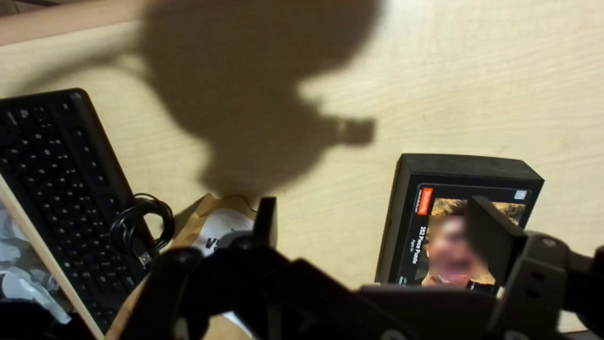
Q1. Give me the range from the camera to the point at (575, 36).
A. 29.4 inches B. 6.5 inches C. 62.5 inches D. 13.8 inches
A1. D. 13.8 inches

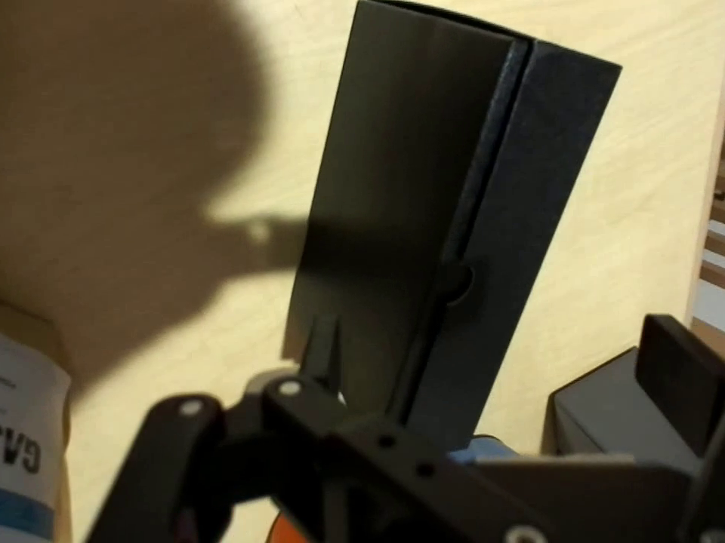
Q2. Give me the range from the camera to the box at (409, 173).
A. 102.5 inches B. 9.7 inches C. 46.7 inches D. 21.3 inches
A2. B. 9.7 inches

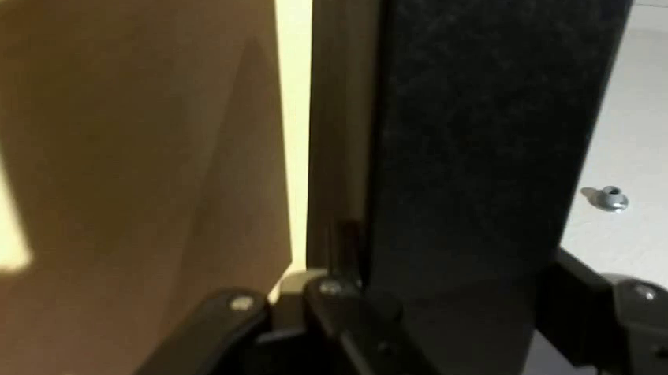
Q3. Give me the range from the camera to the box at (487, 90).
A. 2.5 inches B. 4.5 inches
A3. B. 4.5 inches

